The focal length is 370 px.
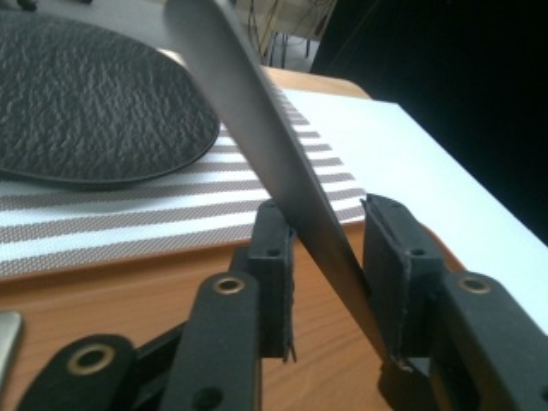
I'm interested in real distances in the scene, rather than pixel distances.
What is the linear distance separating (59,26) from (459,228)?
1.381 ft

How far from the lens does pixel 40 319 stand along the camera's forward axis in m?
0.173

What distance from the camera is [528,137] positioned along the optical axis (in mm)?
849

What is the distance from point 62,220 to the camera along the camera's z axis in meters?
0.216

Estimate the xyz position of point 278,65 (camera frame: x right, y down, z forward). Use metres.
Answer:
(0.023, -0.667, 1.774)

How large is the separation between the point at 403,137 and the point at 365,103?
0.080 m

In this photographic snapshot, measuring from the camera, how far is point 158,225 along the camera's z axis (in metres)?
0.239

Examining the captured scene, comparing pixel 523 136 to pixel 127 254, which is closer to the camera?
pixel 127 254

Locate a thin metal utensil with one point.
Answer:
(271, 144)

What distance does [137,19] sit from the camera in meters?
1.876

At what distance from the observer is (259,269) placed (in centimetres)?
7.6

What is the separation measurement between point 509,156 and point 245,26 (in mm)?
1091

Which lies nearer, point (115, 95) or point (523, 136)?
point (115, 95)

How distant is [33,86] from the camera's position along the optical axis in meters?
0.274

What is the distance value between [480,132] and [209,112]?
0.913 metres

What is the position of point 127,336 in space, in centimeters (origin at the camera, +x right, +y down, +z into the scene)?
(-7.0, 6.3, 18.1)

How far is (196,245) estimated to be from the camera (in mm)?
238

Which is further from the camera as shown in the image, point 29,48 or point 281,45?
point 281,45
